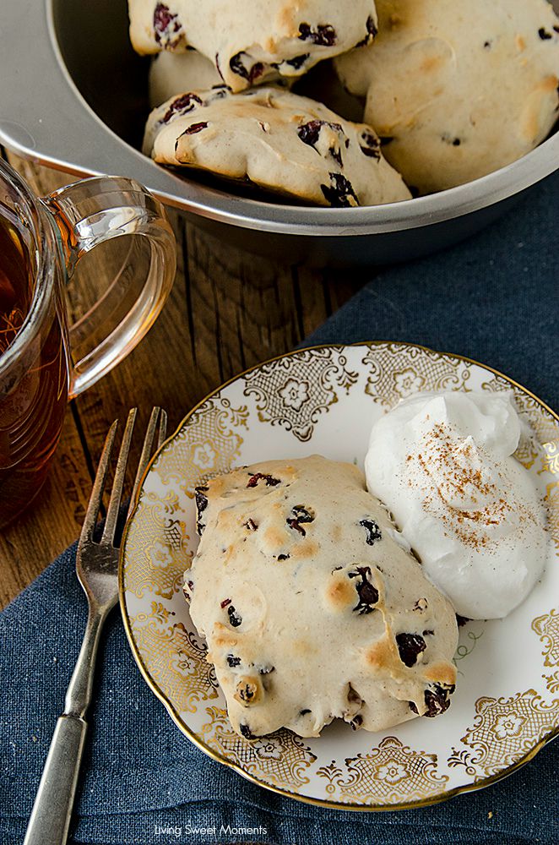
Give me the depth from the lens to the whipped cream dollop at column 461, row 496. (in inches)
15.3
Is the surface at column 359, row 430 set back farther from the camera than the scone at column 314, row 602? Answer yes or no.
yes
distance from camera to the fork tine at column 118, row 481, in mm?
428
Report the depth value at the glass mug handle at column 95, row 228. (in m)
0.381
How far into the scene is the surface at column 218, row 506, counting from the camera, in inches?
15.7
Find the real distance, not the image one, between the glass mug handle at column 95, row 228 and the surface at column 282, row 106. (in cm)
7.3
